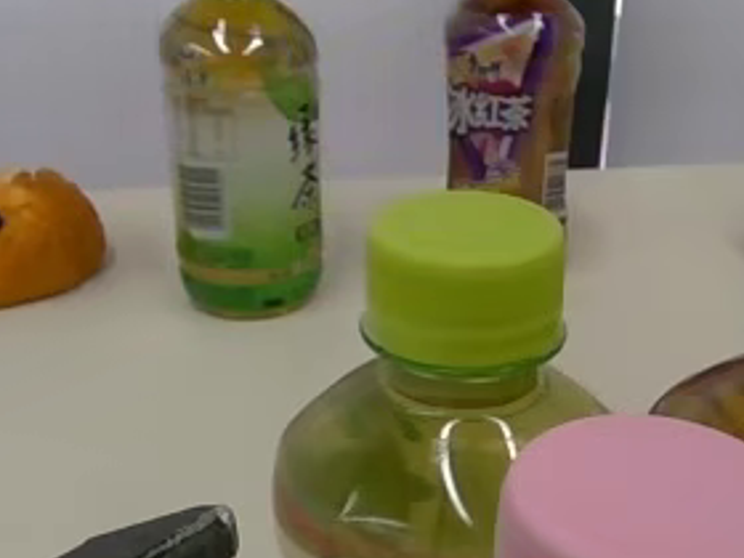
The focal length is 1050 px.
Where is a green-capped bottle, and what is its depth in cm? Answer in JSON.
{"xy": [237, 51], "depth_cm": 39.9}
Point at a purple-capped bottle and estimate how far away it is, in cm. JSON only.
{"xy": [514, 33], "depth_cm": 43.8}
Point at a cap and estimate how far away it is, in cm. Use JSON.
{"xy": [649, 538], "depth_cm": 9.3}
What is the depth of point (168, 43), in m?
0.401
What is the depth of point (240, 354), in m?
0.432
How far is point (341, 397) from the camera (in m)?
0.169
